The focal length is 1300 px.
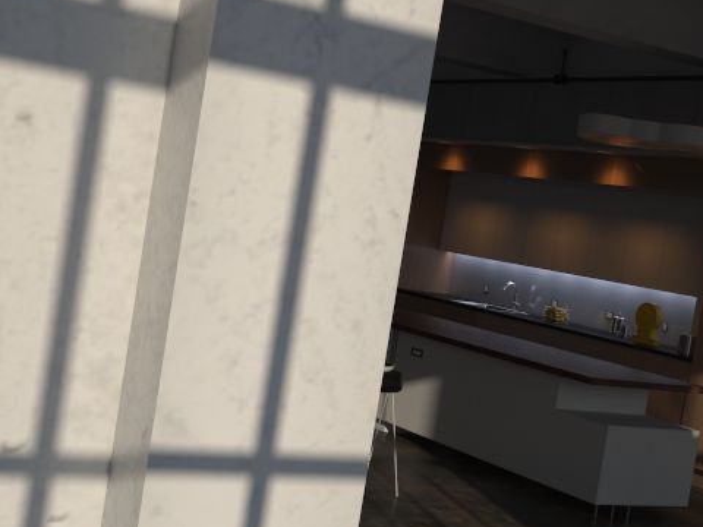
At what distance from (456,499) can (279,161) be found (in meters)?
7.12

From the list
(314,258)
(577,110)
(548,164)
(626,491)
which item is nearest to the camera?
(314,258)

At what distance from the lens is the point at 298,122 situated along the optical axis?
201 cm

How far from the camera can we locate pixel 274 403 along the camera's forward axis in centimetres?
205

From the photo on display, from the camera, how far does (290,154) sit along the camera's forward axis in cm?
201

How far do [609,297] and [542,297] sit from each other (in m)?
0.98

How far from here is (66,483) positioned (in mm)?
2020

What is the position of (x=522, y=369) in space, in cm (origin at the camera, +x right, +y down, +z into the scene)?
(126, 79, 969)

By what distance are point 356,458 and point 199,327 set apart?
38 cm

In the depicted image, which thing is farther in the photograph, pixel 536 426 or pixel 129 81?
pixel 536 426

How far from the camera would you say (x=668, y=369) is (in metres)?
11.3

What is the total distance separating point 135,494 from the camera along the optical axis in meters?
1.96

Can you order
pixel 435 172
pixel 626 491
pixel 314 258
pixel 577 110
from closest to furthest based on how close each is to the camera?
pixel 314 258 < pixel 626 491 < pixel 577 110 < pixel 435 172

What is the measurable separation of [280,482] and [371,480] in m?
7.04

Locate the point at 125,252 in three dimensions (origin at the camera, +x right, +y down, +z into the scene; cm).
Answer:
(-36, -2, 203)

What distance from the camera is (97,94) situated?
1.97 metres

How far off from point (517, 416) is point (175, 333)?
7944 mm

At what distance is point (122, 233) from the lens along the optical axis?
2021 mm

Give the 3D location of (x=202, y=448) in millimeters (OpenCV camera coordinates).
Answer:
(-229, 286, 1990)

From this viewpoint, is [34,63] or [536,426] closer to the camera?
[34,63]

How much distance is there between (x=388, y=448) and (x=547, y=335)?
2.85 metres

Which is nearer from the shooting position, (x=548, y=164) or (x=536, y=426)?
(x=536, y=426)

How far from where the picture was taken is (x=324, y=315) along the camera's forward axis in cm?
208
